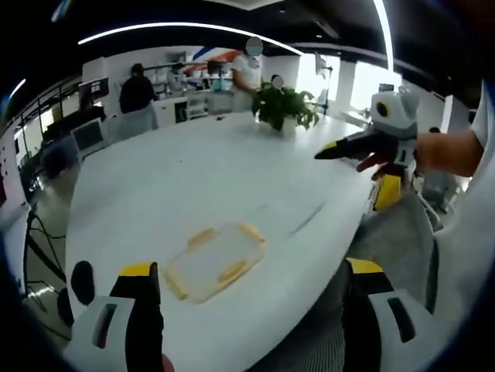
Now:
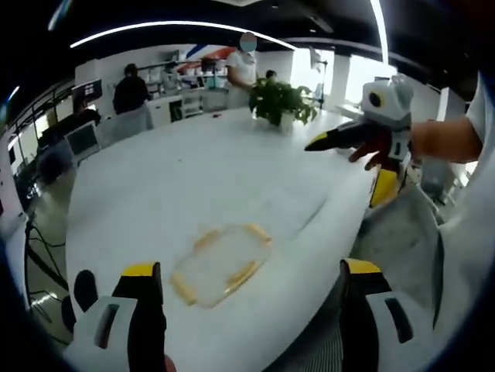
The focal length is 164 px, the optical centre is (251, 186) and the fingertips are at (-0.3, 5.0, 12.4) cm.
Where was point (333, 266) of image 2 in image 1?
[327, 269]
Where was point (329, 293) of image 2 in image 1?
[321, 294]
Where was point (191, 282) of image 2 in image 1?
[184, 277]
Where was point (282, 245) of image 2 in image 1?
[276, 246]
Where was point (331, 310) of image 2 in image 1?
[322, 310]
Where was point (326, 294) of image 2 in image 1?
[318, 294]
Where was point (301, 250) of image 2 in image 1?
[295, 252]
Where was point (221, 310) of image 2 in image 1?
[212, 305]
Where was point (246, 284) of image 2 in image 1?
[237, 282]
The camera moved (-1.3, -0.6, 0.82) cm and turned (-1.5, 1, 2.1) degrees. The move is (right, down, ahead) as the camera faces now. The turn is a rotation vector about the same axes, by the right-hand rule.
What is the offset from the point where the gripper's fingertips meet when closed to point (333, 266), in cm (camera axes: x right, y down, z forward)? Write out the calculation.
Same point in image 1: (327, 269)
Lens distortion: too large to triangulate
Depth by eye ≈ 26.5 cm
Right of the camera ≈ 16.1 cm
Down from the camera ≈ 15.8 cm
From the fingertips = (right, down, depth) − fingertips = (16.1, 15.8, 26.5) − (-0.3, 5.0, 12.4) = (16.4, 10.8, 14.1) cm
Between the fingers? no
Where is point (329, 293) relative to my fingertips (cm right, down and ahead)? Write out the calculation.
Same point in image 1: (321, 294)
Lens distortion: too large to triangulate
Depth by eye ≈ 22.3 cm
Right of the camera ≈ 13.8 cm
Down from the camera ≈ 19.1 cm
From the fingertips = (right, down, depth) − fingertips = (13.8, 19.1, 22.3) − (-0.3, 5.0, 12.4) = (14.1, 14.1, 9.9) cm
Between the fingers? no
